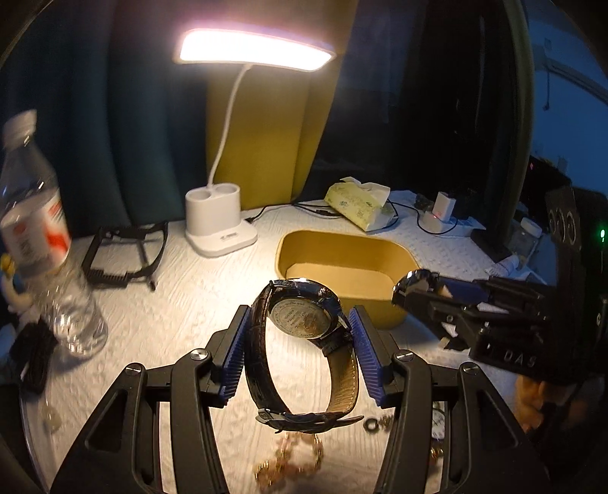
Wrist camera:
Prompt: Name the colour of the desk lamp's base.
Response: The lamp's base is white.

Prompt: I need the actual distance from the black-strap watch at 304,334 to the surface at 376,222, not the on-screen one.
Response: 33.9 centimeters

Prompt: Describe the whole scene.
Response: A gripper in the foreground holds a dark-strapped watch over a table with a white textured cover, and another black gripper reaches in from the right with what looks like a second watch. On the table are a lit desk lamp, an open yellowish bin, a pack of tissues, a clear plastic bottle and some beaded jewellery. Dark and yellow curtains hang behind the table.

Prompt: Hey, which is nearer the camera, the surface at 356,313 or the surface at 132,171?
Response: the surface at 356,313

Prompt: I want to know how far the black-strap watch at 304,334 is from the camera.
Response: 11.9 centimeters

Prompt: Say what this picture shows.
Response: A black gripper with blue pads holds a wristwatch above a white-covered table, with a lamp, a bin and other items around it.

